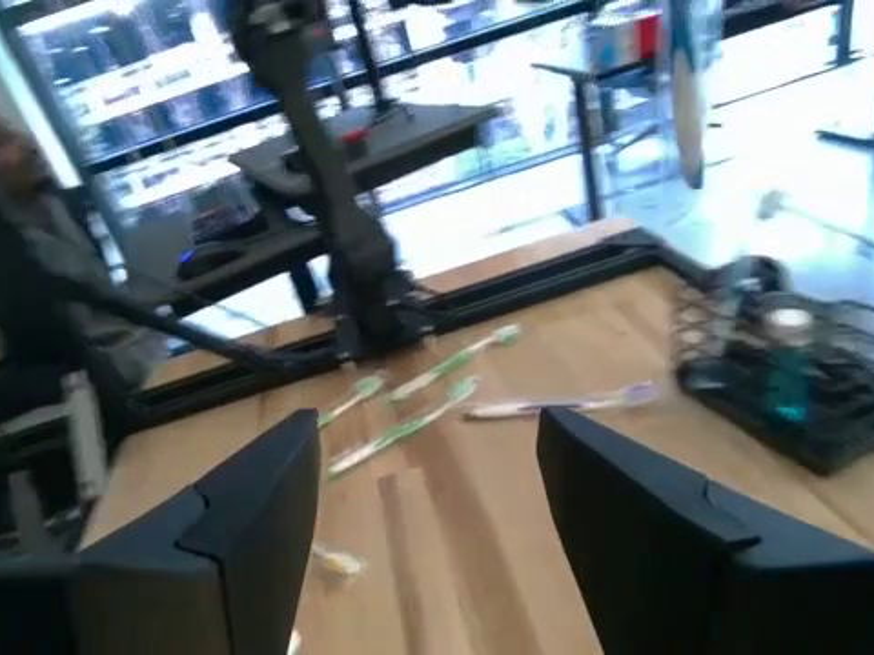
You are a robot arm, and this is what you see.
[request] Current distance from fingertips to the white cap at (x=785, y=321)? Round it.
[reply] Approx. 0.44 m.
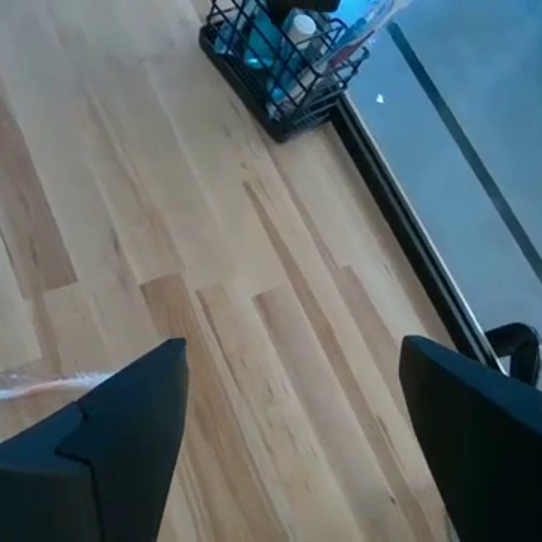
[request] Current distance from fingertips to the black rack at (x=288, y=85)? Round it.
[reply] Approx. 0.43 m.
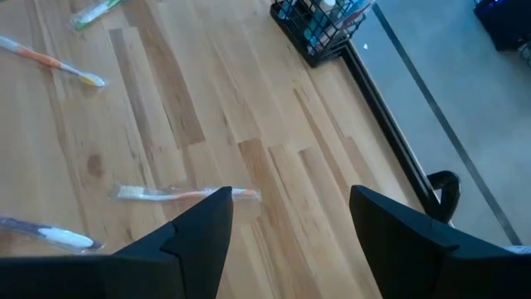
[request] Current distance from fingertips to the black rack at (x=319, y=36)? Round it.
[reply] Approx. 0.44 m.
